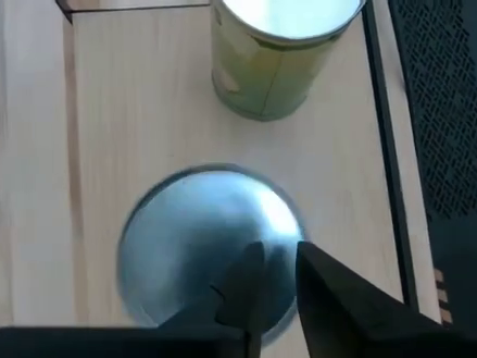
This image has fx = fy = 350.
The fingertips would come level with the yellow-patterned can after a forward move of 55 millimeters.
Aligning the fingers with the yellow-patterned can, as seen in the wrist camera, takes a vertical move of 67 millimeters up.
